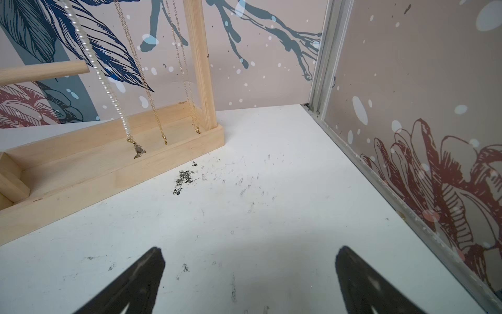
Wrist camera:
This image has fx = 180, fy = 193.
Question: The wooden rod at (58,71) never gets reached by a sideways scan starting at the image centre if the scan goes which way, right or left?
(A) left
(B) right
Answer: B

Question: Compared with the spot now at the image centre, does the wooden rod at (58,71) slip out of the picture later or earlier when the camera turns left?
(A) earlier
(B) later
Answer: B

